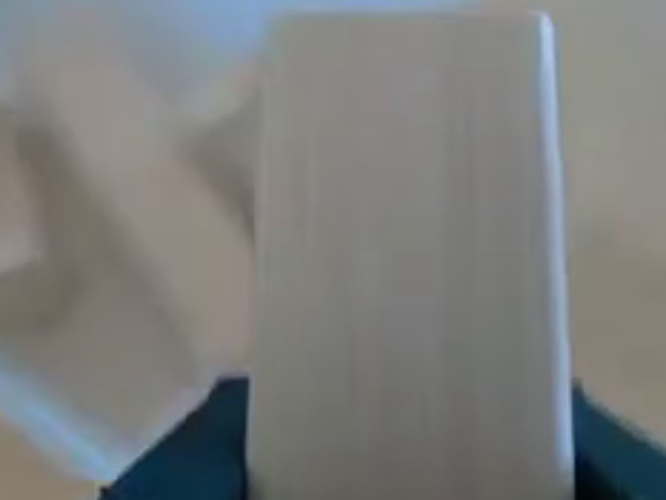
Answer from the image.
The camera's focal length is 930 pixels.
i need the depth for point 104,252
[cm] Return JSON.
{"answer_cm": 25.0}
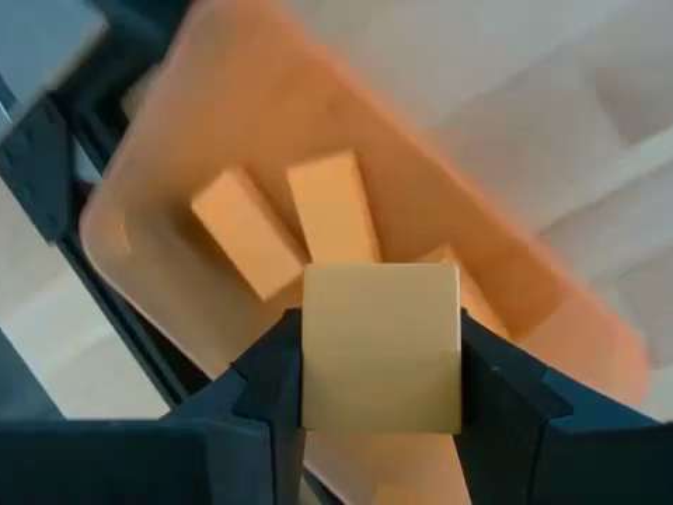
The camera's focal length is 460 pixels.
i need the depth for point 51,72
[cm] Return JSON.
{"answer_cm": 24.8}
